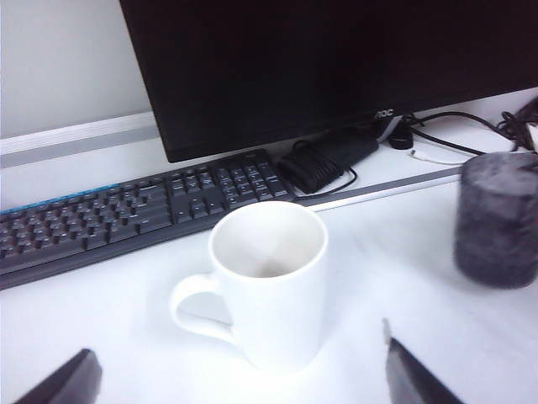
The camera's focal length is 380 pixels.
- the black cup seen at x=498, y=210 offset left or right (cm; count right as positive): +18.2
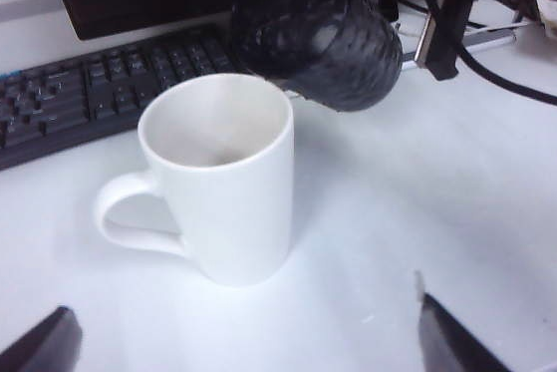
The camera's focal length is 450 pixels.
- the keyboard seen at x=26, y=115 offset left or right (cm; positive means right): -23.6
